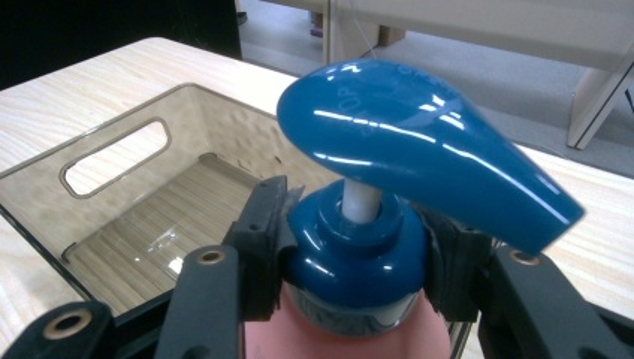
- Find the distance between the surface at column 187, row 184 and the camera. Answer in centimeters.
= 29.5
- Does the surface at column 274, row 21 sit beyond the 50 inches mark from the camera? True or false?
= true
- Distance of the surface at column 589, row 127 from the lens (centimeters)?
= 124.8
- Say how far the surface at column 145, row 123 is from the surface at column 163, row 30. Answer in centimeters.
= 113.0
